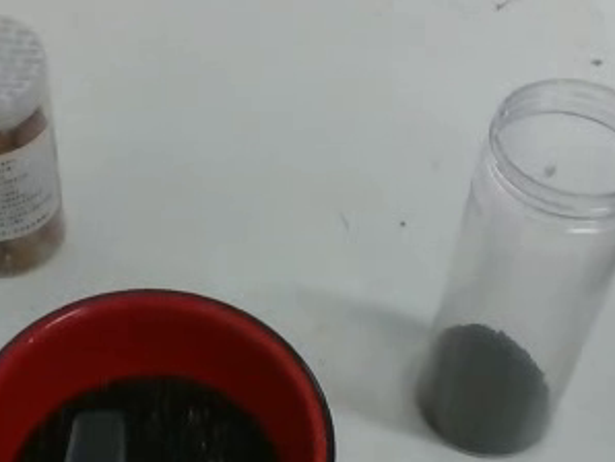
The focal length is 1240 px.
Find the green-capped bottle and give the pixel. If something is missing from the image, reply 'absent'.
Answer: absent
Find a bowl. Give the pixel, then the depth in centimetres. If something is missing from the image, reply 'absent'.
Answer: (143,454), 53.2 centimetres
